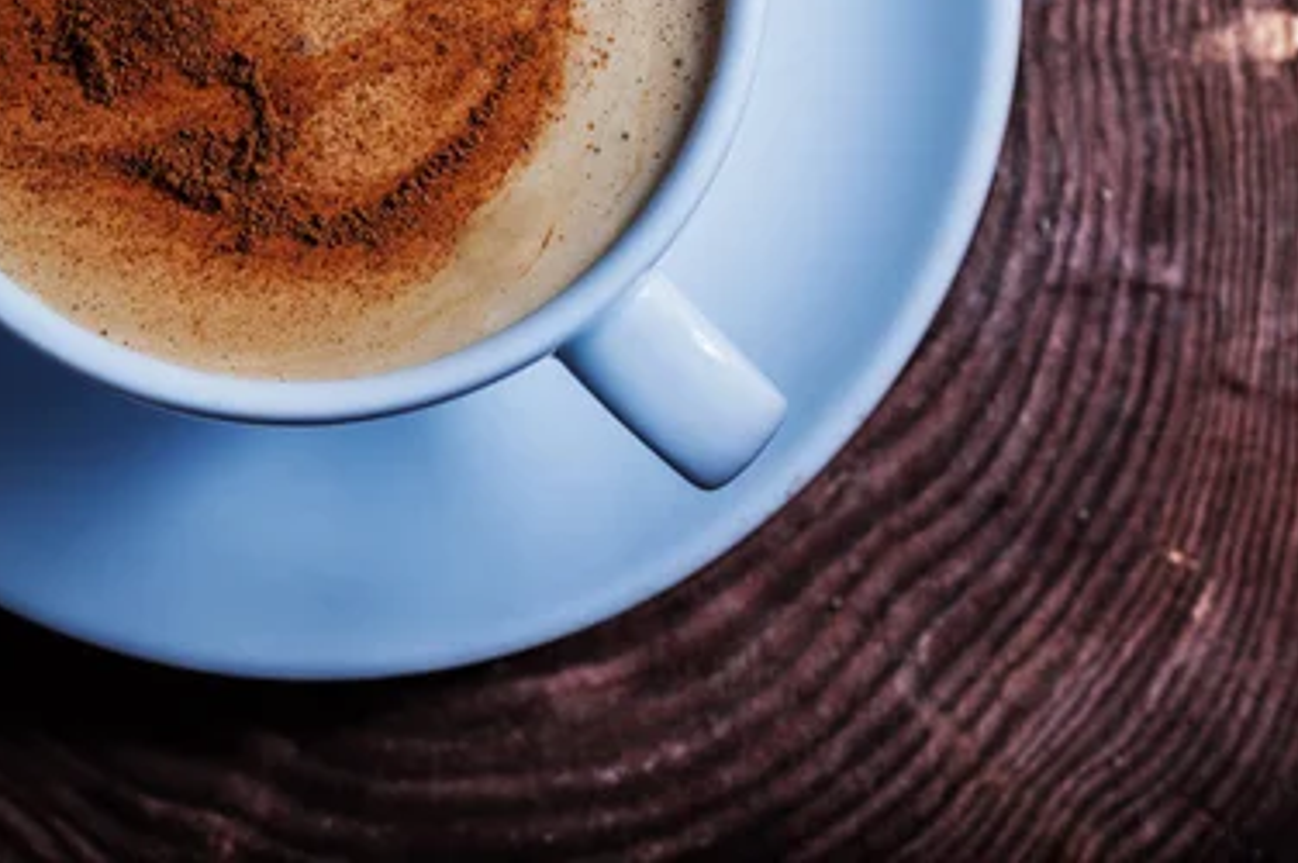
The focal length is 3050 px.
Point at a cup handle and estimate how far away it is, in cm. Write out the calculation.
Location: (678, 384)
Opposite edges: (602, 315), (757, 453)
Apparent span = sqrt((757 - 602)**2 + (453 - 315)**2) = 208 px
Actual span ~ 1.9 cm
Depth = focal length * actual span / apparent span = 3050 * 1.9 / 208 = 27.9 cm
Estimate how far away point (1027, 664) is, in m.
0.340
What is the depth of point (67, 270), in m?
0.283
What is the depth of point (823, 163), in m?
0.307
